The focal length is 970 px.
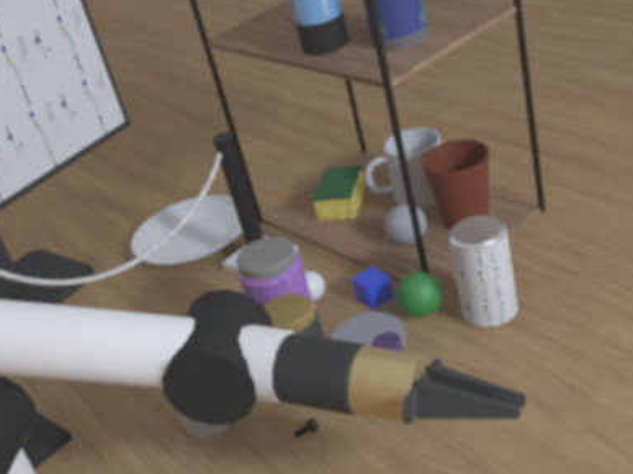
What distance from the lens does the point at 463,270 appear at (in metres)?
1.124

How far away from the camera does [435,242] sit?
1.328 metres

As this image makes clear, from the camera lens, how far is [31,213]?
5.611ft

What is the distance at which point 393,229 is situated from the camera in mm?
1309

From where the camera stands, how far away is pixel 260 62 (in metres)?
2.060

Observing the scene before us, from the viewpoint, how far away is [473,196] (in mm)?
1295

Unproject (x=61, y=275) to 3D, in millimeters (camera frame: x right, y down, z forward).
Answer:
(-391, 59, 1482)

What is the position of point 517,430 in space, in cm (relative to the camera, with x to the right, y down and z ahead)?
(21.0, 20.2, 101.2)

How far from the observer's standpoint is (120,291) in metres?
1.422

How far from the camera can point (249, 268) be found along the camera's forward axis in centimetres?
112.4

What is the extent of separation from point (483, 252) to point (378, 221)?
0.326m
